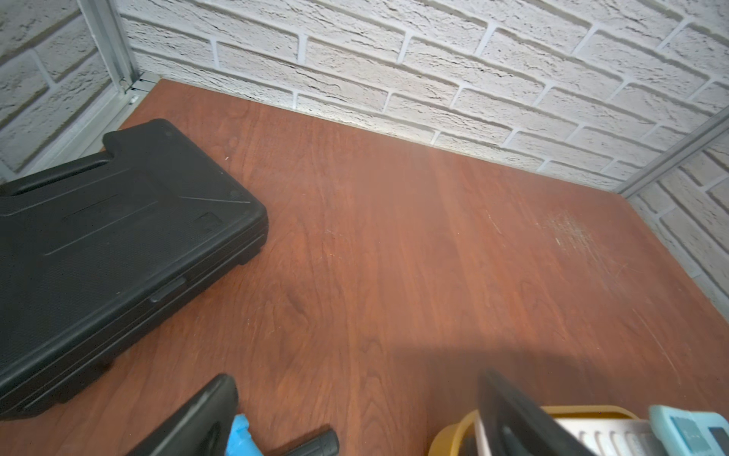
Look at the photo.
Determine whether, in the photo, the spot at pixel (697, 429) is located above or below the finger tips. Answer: below
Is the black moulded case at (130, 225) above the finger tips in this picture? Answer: yes
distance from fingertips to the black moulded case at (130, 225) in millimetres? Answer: 253 millimeters
